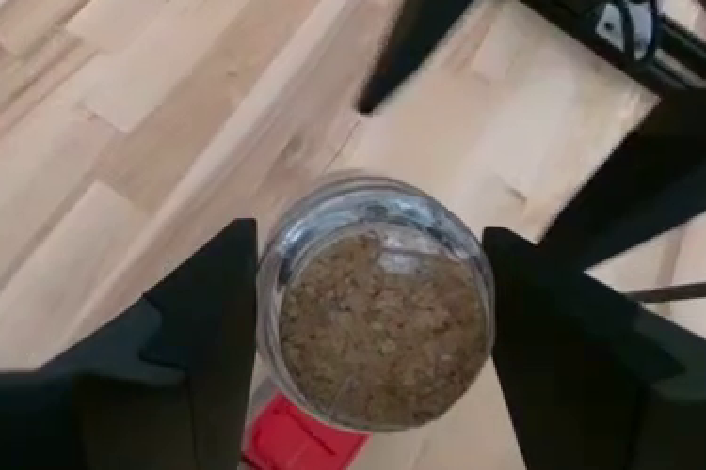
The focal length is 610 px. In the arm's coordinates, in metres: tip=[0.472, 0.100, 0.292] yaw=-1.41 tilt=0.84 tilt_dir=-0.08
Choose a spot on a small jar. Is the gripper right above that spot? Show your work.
Small jar: at (377, 333)
Where the gripper would land: (374, 251)
Offset right in the image ≈ -0.006 m
Offset up in the image ≈ -0.017 m
Image right, in the arm's axes = (cos(yaw), sin(yaw)) = (cos(-1.41), sin(-1.41)) = (0.160, -0.987)
Image up, in the arm's axes = (-sin(yaw), cos(yaw)) = (0.987, 0.160)
Move = offset right × image right + offset up × image up = -0.006 × (0.160, -0.987) + (-0.017) × (0.987, 0.160) = (-0.018, 0.003) m
Target = tip + move = (0.472, 0.100) + (-0.018, 0.003) = (0.454, 0.103) m
Length of the move = √((-0.018)² + 0.003²) = 0.018 m
Lined up (within 0.02 m)? 0.018 < 0.02, so yes
